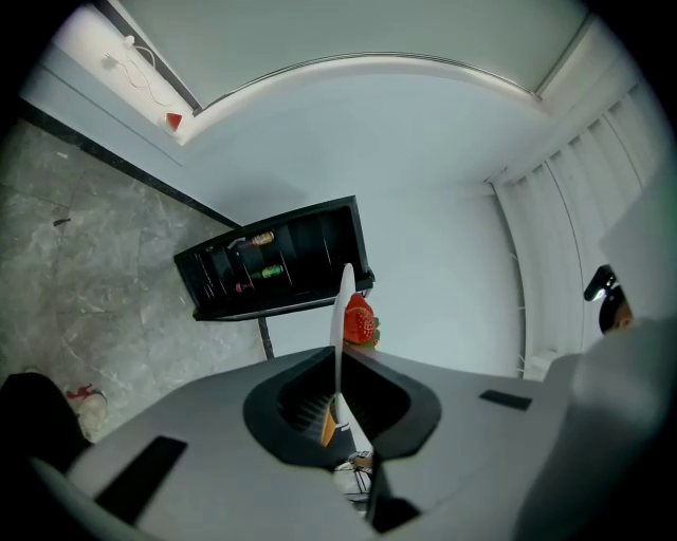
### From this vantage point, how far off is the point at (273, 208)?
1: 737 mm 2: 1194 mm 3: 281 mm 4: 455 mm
2

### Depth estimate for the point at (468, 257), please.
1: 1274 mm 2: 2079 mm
1

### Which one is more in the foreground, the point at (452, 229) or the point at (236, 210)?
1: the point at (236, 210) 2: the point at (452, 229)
1

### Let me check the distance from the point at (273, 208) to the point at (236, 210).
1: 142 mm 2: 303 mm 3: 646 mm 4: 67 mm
2

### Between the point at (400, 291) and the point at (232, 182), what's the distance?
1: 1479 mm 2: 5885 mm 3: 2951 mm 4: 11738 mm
1

